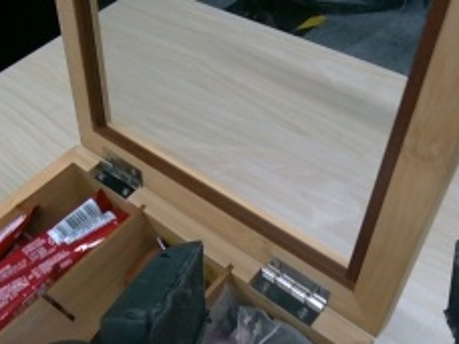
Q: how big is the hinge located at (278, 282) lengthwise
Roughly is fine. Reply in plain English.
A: That's around 36 mm.
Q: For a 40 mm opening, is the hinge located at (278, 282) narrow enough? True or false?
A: true
